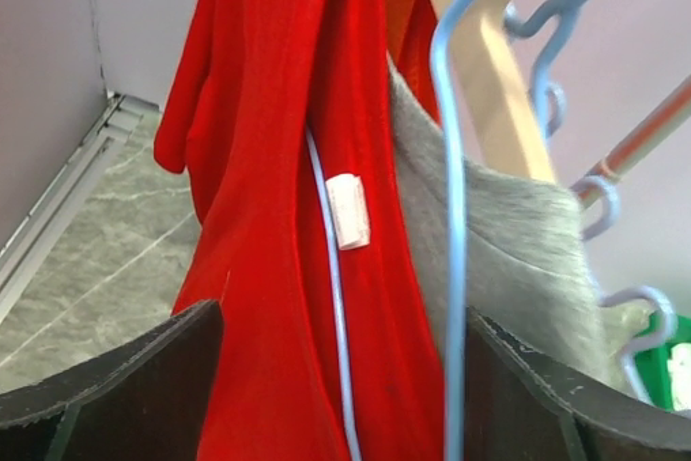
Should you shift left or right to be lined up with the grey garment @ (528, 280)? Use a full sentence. To reach the grey garment @ (528, 280), the hand has to go right.
